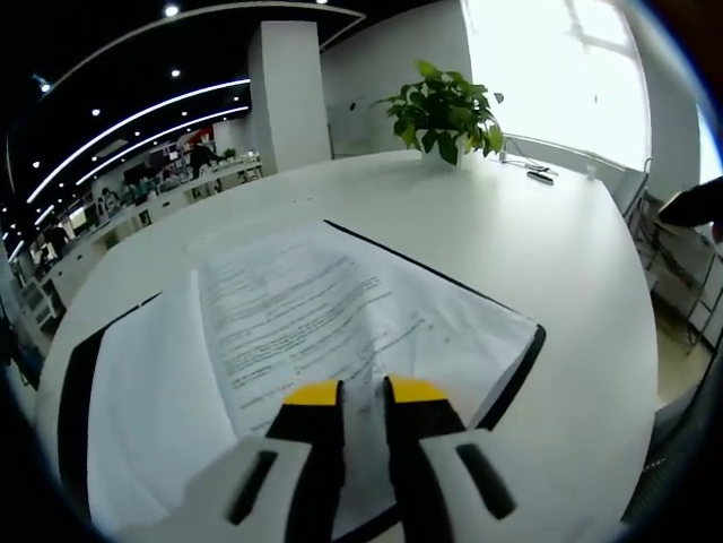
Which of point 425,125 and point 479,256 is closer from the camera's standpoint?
point 479,256

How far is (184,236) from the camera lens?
0.398m

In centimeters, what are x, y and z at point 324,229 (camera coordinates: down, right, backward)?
(-5.5, -5.1, -30.4)

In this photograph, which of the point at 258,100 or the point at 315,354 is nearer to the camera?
the point at 315,354

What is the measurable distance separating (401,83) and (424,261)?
2.902 m

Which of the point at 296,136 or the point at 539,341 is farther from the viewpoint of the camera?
the point at 296,136

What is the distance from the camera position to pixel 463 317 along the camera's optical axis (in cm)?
14.7

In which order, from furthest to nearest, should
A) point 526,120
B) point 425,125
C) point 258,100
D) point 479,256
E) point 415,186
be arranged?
point 258,100, point 526,120, point 425,125, point 415,186, point 479,256

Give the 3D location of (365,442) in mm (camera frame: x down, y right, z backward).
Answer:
(79, 1, -88)

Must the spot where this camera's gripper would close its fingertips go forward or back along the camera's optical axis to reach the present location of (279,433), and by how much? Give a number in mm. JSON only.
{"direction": "back", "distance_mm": 56}

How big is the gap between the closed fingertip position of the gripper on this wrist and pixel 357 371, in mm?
11

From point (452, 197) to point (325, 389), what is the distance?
415 mm

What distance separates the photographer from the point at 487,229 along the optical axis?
0.288m

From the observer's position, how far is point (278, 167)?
2.408 meters

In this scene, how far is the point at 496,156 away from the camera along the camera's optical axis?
105.9 cm

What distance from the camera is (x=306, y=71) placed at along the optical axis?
2.018 meters

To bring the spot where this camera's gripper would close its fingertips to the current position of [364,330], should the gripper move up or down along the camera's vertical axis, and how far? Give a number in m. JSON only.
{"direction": "up", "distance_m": 0.021}

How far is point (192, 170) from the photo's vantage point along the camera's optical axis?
3.074 m

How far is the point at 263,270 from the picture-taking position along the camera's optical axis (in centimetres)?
22.2

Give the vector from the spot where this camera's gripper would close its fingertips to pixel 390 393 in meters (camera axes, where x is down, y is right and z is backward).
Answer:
(-0.006, 0.008, 0.022)

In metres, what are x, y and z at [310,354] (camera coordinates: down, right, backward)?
(0.051, -0.033, -0.136)

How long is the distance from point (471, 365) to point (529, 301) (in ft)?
0.331

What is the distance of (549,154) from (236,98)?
694.4 cm

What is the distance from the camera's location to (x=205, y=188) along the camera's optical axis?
3548 mm

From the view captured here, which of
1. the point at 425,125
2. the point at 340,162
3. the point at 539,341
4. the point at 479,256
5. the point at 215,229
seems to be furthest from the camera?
the point at 340,162

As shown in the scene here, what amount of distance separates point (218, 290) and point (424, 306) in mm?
189

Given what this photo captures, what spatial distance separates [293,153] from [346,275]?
9.032 ft
